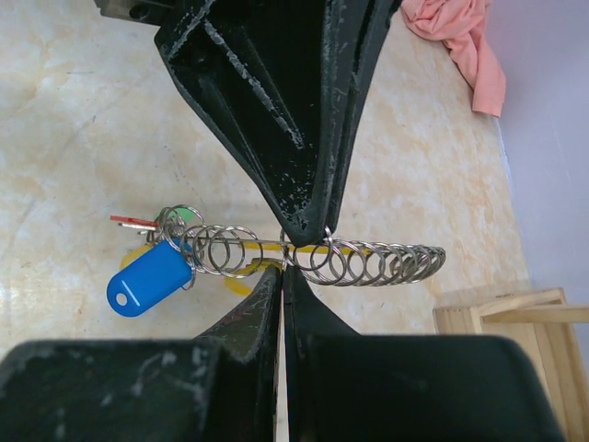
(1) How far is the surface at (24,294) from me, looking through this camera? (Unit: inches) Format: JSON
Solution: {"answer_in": 9.5}
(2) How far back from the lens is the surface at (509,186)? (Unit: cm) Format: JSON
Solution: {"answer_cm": 62.1}
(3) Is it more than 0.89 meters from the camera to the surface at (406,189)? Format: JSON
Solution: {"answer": false}
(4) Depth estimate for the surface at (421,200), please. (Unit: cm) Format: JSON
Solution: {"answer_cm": 48.6}
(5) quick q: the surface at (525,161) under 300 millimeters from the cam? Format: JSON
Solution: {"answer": false}
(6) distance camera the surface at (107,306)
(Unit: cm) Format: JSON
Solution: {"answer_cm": 26.5}
